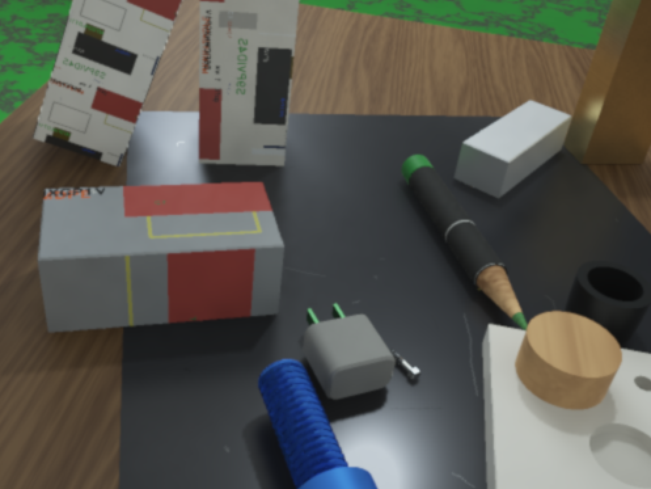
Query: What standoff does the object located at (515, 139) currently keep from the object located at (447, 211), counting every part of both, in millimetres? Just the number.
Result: 19
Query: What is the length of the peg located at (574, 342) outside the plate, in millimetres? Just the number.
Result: 19
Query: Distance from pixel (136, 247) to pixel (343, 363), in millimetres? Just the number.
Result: 98
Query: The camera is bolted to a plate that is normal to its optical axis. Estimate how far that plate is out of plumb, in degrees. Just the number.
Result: 35
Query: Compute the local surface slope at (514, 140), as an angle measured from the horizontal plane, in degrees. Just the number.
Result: 0
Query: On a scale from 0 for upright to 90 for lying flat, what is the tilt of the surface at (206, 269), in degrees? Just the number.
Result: 0
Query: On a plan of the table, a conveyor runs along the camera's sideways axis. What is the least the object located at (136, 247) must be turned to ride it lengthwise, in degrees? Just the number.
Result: 14
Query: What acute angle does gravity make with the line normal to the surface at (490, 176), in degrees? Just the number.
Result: 90
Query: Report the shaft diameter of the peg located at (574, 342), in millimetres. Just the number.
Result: 39
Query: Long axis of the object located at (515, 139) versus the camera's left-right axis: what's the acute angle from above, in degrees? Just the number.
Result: 52
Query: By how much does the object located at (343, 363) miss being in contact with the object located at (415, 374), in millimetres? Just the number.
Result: 8
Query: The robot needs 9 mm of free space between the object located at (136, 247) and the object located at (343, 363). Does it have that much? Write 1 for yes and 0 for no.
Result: 1
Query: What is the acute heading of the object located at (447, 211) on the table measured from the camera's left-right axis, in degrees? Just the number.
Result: 75
